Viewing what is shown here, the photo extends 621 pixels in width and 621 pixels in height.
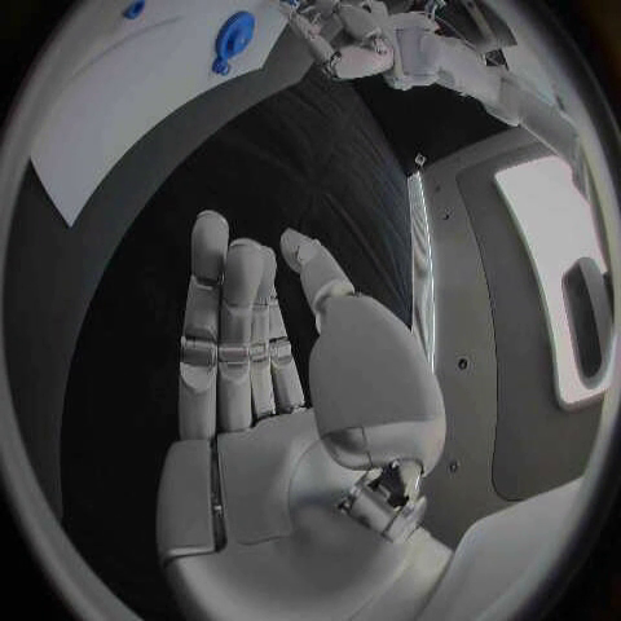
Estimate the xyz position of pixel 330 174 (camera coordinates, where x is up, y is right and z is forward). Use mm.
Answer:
(708, 165, 997)

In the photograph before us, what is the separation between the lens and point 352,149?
1259 mm

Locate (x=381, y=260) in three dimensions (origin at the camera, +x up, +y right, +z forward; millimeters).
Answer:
(324, 627, 1339)

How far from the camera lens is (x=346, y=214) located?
1073 millimetres

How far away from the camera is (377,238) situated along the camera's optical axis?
4.387ft

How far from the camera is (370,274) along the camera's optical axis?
1.208m

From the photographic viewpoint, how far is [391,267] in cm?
147.0

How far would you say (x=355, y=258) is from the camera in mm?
1098

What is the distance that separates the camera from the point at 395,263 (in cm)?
154.3

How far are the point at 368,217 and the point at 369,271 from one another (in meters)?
0.374

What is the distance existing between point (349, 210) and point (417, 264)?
139.9cm

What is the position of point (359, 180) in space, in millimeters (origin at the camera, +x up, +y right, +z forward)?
(855, 444, 1248)

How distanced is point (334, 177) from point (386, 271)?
2.484ft

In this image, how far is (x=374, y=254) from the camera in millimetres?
1281

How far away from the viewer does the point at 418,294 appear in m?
1.763
